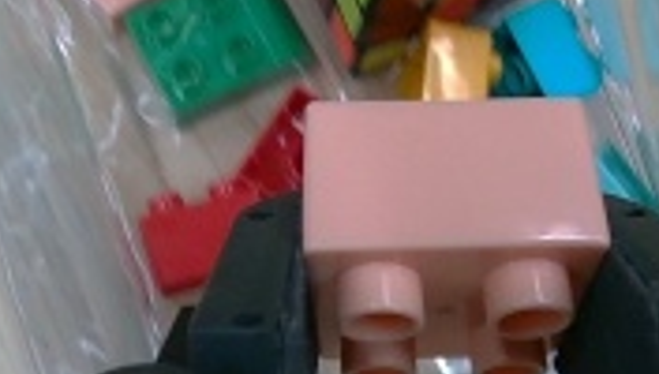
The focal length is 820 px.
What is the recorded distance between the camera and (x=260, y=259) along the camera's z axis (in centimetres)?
8.4

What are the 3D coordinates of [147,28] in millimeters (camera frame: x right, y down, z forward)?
(-49, -43, 225)

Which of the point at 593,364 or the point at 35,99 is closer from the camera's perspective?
the point at 593,364

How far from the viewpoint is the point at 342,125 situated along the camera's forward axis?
0.300 ft

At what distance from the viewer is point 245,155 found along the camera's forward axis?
24.4 centimetres

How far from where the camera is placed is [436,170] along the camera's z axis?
88 mm

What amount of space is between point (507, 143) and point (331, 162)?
20 millimetres

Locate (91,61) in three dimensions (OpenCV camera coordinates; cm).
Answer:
(-6.9, -3.7, 24.3)

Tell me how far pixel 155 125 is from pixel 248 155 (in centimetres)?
3.7

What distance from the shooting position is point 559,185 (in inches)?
3.42

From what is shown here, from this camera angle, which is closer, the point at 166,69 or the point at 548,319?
the point at 548,319

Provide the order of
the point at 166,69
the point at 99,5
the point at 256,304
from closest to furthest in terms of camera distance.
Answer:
the point at 256,304, the point at 166,69, the point at 99,5

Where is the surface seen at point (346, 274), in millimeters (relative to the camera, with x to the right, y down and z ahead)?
(2, 9, 85)

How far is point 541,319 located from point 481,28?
16.9cm

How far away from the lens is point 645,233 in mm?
86

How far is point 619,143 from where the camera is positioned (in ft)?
0.873

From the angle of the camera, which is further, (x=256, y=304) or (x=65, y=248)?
(x=65, y=248)

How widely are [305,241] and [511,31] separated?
0.545 feet

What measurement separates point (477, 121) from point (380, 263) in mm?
20

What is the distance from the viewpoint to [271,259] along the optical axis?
0.084m

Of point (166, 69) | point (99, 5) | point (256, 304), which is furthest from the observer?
point (99, 5)

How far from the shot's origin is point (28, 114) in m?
0.237
